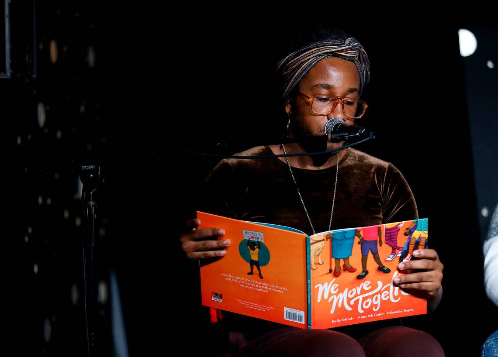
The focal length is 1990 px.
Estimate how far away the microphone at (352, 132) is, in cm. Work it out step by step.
Opposite edges: (327, 140), (374, 135)
Actual size across the line of sight: about 8.4 cm
Size in pixels = sqrt((374 - 327)^2 + (140 - 135)^2) = 47 px
Depth = focal length * actual size / size in pixels = 1990 * 8.4 / 47 = 355.7 cm
